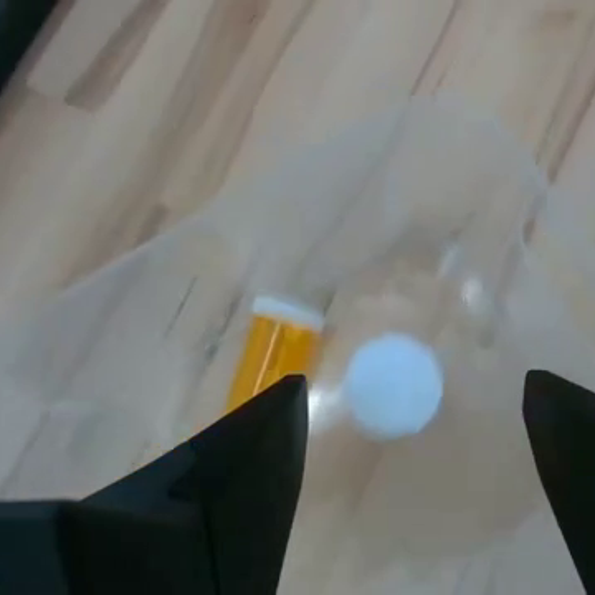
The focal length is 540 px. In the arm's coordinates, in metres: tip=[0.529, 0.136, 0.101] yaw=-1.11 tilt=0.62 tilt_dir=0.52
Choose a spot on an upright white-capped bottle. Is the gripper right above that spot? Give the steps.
Upright white-capped bottle: pixel (394, 384)
Spot straight below the gripper: (408, 408)
Gap right in the image ≈ -0.004 m
Gap up in the image ≈ 0.006 m
Image right, in the arm's axes = (cos(yaw), sin(yaw)) = (cos(-1.11), sin(-1.11)) = (0.445, -0.896)
Image up, in the arm's axes = (-sin(yaw), cos(yaw)) = (0.896, 0.445)
Move = gap right × image right + gap up × image up = -0.004 × (0.445, -0.896) + 0.006 × (0.896, 0.445) = (0.004, 0.006) m
Target = tip + move = (0.529, 0.136) + (0.004, 0.006) = (0.533, 0.142) m
Distance to move = √(0.004² + 0.006²) = 0.007 m
Lined up (within 0.02 m)? 0.007 < 0.02, so yes
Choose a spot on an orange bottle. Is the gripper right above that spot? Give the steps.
Orange bottle: pixel (276, 351)
Spot straight below the gripper: (408, 408)
Gap right in the image ≈ -0.043 m
Gap up in the image ≈ 0.023 m
Image right, in the arm's axes = (cos(yaw), sin(yaw)) = (cos(-1.11), sin(-1.11)) = (0.445, -0.896)
Image up, in the arm's axes = (-sin(yaw), cos(yaw)) = (0.896, 0.445)
Move = gap right × image right + gap up × image up = -0.043 × (0.445, -0.896) + 0.023 × (0.896, 0.445) = (0.001, 0.049) m
Target = tip + move = (0.529, 0.136) + (0.001, 0.049) = (0.530, 0.185) m
Distance to move = √(0.001² + 0.049²) = 0.049 m
Lined up (within 0.02 m)? 0.049 ≥ 0.02, so no
